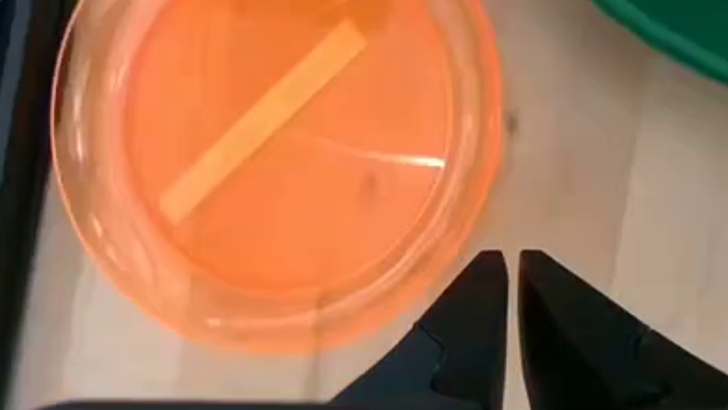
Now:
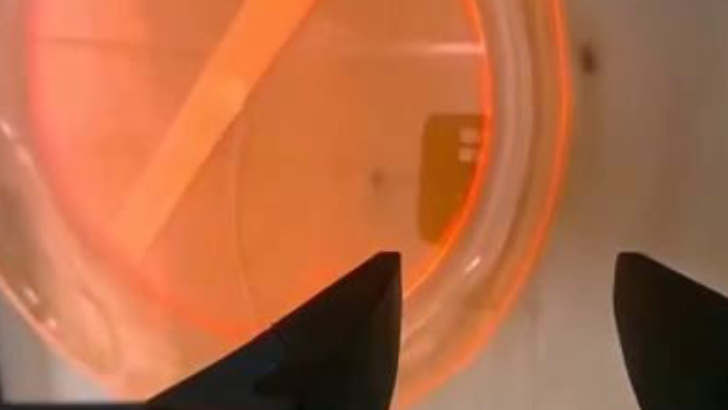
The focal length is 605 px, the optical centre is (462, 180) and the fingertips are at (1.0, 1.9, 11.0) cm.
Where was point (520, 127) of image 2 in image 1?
[465, 161]
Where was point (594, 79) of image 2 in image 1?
[514, 135]
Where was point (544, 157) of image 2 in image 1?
[477, 181]
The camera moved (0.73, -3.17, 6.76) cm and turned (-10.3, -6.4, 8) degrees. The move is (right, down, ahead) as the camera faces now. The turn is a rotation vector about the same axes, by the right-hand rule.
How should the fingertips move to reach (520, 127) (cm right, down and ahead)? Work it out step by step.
Match in image 1: (465, 161)
Lens distortion: small
With the camera's turn undone = (465, 161) rotated by (10.3, 6.4, -8) degrees = (523, 45)
Disparity in y = 45 - 127 = -82 px
Pixels from centre = 45 - 180 = -135 px
Depth = (focal length × move down - pixels from centre × move ahead) / disparity = (605 × (-3.17) - (-135) × 6.76) / (-82) = (-1917.85 - (-912.6)) / (-82) = -1005.25 / (-82) = 12.3 cm
Right of the camera = (x - centre x) × depth / focal length = (520 - 462) × 12.3 / 605 = 1.2 cm
Down from the camera = (y - centre y) × depth / focal length = (127 - 180) × 12.3 / 605 = -1.1 cm
From the fingertips = (right, down, depth) - fingertips = (1.2, -1.1, 12.3) - (1.0, 1.9, 11.0) = (0.2, -3.0, 1.3) cm
Is that point where the fingertips would close? no
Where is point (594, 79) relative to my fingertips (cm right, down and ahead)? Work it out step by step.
Match in image 1: (514, 135)
Lens distortion: small
With the camera's turn undone = (514, 135) rotated by (10.3, 6.4, -8) degrees = (571, 9)
Disparity in y = 9 - 79 = -70 px
Pixels from centre = 9 - 180 = -171 px
Depth = (focal length × move down - pixels from centre × move ahead) / disparity = (605 × (-3.17) - (-171) × 6.76) / (-70) = (-1917.85 - (-1155.96)) / (-70) = -761.89 / (-70) = 10.9 cm
Right of the camera = (x - centre x) × depth / focal length = (594 - 462) × 10.9 / 605 = 2.4 cm
Down from the camera = (y - centre y) × depth / focal length = (79 - 180) × 10.9 / 605 = -1.8 cm
From the fingertips = (right, down, depth) - fingertips = (2.4, -1.8, 10.9) - (1.0, 1.9, 11.0) = (1.4, -3.7, -0.1) cm
Is that point where the fingertips would close? no
